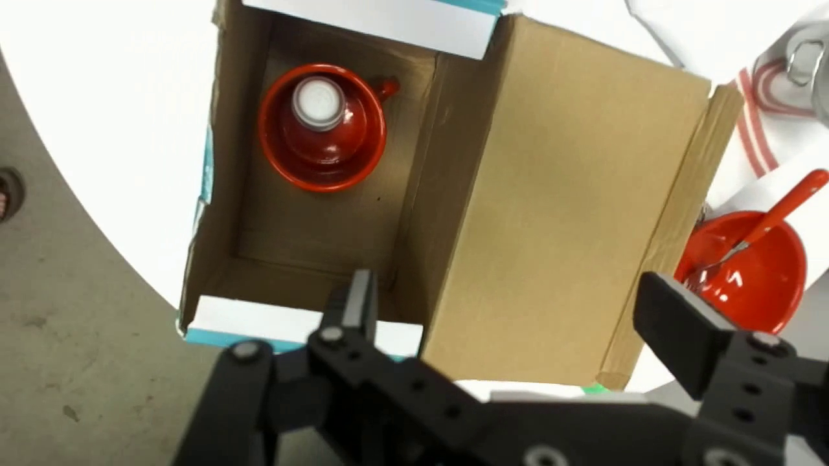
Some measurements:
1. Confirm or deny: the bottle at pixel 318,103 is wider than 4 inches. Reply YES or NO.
NO.
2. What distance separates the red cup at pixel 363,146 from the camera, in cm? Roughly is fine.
That's 38 centimeters.
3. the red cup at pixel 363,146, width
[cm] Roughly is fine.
Approximately 9 centimeters.
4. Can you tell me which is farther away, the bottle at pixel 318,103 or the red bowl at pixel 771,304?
The red bowl is deeper.
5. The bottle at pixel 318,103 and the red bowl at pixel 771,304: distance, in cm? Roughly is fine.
That's roughly 50 centimeters.
